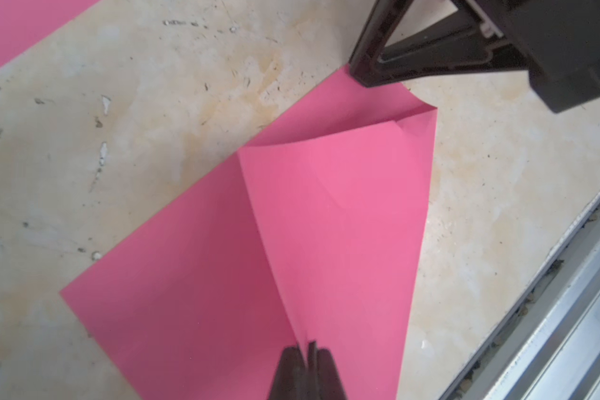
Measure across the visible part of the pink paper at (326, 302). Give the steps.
True span ≈ 13.0 cm
Edges: (218, 166), (395, 389)
Span in pixels = sqrt((395 - 218)^2 + (389 - 166)^2) = 285 px
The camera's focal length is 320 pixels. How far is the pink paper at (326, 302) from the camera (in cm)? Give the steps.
Distance from the camera = focal length * true span / span in pixels = 320 * 13.0 / 285 = 14.6 cm
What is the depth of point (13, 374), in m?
0.124
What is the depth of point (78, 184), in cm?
13.7
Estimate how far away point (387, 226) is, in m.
0.160
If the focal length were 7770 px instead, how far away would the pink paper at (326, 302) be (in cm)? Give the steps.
Distance from the camera = focal length * true span / span in pixels = 7770 * 13.0 / 285 = 354.4 cm
